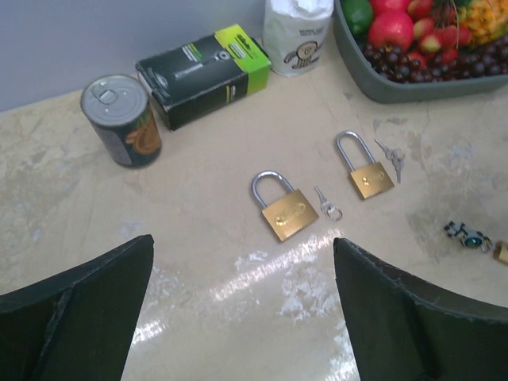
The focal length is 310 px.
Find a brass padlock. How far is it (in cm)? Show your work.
Location: (371, 180)
Edge pixels: (343, 131), (378, 193)
Apparent span = sqrt((378 - 343)**2 + (193 - 131)**2) = 71 px
True span ~ 11.6 cm
Distance from the camera = focal length * true span / apparent span = 310 * 11.6 / 71 = 50.6 cm
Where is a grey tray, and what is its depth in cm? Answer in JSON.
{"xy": [382, 90], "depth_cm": 50.5}
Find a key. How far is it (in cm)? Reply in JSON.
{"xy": [329, 208], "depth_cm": 45.0}
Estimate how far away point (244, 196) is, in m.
0.444
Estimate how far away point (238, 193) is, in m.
0.445
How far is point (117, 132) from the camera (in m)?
0.355
